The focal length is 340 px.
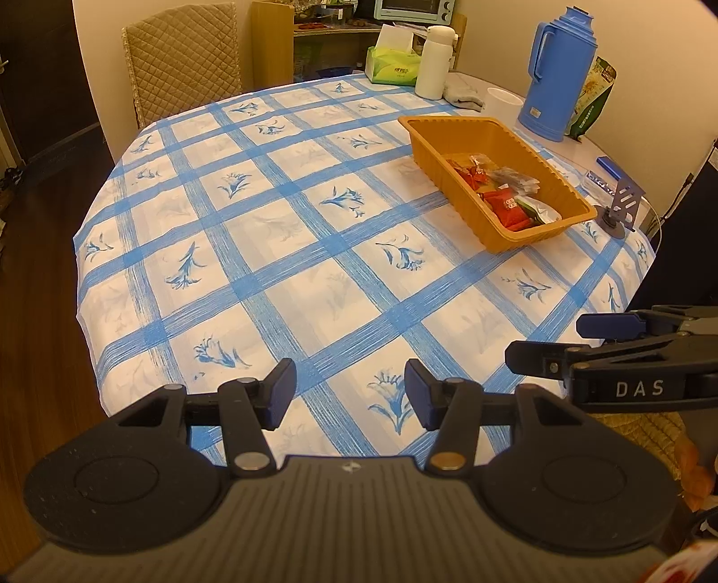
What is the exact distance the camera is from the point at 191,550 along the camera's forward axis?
0.113ft

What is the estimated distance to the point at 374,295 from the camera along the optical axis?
0.351 metres

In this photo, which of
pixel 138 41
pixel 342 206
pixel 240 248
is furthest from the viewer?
pixel 138 41

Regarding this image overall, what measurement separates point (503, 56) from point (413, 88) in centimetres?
85.9

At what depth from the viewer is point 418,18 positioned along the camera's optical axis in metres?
1.143

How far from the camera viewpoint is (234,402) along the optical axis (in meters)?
0.085

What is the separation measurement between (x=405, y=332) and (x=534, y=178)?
1.132ft

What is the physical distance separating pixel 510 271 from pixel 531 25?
131.6cm

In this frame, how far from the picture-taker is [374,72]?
0.696 m

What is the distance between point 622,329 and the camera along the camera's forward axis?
0.177 m

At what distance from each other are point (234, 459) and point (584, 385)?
0.131 meters

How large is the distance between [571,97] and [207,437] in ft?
3.050

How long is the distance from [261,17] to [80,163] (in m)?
1.743

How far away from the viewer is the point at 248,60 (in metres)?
1.219

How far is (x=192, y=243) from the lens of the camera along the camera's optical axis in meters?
0.372

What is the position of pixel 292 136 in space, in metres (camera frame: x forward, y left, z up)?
(0.530, 0.099, 0.254)

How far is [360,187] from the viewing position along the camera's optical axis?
1.491 ft

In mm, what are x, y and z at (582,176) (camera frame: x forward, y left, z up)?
(568, -500, 233)

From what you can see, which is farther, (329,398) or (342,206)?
(342,206)

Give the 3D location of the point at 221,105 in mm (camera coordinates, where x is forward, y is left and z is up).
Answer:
(606, 276, 382)

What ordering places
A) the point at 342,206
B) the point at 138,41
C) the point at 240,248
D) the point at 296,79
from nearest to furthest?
the point at 240,248 → the point at 342,206 → the point at 138,41 → the point at 296,79

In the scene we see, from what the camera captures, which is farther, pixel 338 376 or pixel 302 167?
pixel 302 167

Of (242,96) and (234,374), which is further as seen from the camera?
(242,96)
